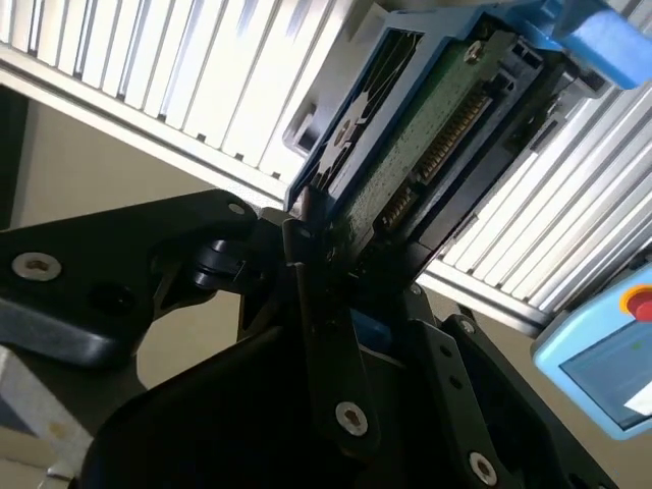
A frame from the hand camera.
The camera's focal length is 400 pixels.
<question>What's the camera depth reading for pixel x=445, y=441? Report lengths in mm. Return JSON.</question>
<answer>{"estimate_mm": 68}</answer>
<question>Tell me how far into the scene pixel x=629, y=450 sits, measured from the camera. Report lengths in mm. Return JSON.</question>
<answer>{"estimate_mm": 1705}</answer>
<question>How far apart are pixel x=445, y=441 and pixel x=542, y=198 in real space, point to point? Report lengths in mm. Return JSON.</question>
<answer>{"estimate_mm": 400}</answer>
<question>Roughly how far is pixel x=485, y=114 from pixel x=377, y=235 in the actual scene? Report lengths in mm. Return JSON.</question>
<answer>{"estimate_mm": 39}</answer>
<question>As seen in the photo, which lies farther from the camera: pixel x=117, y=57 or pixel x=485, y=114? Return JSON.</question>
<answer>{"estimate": "pixel x=117, y=57"}</answer>
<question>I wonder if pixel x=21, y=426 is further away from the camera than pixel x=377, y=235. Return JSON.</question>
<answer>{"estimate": false}</answer>
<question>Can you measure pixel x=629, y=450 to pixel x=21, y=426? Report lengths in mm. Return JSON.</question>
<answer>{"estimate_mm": 2279}</answer>
